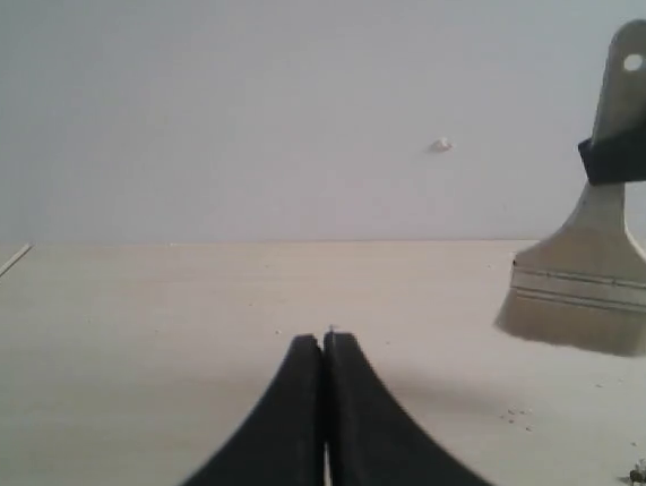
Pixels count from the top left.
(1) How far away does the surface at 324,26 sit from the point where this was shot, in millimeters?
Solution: 588 mm
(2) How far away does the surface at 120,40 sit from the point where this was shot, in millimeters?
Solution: 594 mm
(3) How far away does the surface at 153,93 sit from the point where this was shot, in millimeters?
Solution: 622 mm
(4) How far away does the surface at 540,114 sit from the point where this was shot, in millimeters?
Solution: 636 mm
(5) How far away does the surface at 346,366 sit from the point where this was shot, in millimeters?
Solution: 100 mm
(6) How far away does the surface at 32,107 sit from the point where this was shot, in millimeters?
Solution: 629 mm
